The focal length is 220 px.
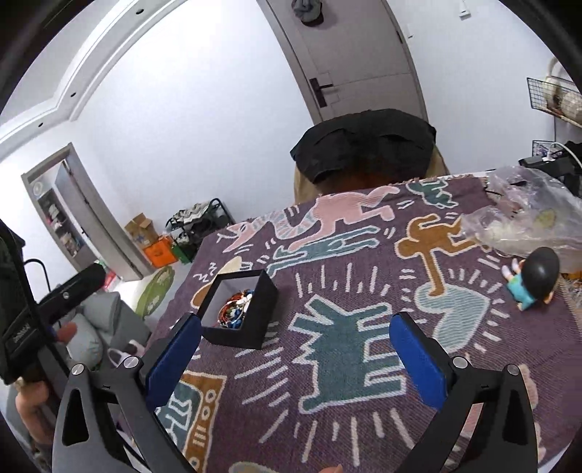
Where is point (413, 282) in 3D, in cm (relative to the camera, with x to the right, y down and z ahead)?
(17.6, 4.8, 29.8)

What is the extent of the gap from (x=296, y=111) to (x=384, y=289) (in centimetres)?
156.8

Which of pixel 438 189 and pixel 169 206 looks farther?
pixel 169 206

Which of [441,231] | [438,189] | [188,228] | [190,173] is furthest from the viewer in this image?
[188,228]

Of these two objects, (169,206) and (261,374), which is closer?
(261,374)

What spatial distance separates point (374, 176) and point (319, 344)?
57.5 centimetres

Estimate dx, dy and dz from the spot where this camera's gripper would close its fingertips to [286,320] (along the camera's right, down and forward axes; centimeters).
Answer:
(-1.4, 7.2, 20.7)

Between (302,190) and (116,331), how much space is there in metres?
1.509

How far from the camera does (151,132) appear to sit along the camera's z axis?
5.093ft

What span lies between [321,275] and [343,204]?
20.7cm

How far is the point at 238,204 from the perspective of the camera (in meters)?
2.011

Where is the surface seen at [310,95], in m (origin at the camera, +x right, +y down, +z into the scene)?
(0.111, -1.114, 1.337)

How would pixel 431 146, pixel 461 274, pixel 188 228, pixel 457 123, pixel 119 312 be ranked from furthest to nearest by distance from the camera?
pixel 188 228 > pixel 119 312 > pixel 457 123 > pixel 431 146 > pixel 461 274

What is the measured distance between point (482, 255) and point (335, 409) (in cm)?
31.4

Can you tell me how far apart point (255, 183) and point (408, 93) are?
1.478m

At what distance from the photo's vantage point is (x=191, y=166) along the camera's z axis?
1.776 meters

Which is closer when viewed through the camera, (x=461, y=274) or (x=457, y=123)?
(x=461, y=274)

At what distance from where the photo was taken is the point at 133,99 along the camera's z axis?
1304mm

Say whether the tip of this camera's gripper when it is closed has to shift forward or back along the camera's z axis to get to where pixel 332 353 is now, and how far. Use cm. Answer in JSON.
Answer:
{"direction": "forward", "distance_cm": 13.7}

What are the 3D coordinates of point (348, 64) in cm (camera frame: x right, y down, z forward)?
(38.0, -130.7, 113.9)

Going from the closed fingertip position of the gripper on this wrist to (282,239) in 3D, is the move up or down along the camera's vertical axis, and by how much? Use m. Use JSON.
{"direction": "up", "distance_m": 0.062}

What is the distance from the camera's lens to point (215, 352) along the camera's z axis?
332 millimetres

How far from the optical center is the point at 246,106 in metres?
1.427

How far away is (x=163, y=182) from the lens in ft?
6.214

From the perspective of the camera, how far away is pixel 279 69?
1.223 metres

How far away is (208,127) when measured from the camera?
5.059 ft

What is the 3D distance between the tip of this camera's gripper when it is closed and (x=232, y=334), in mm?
200
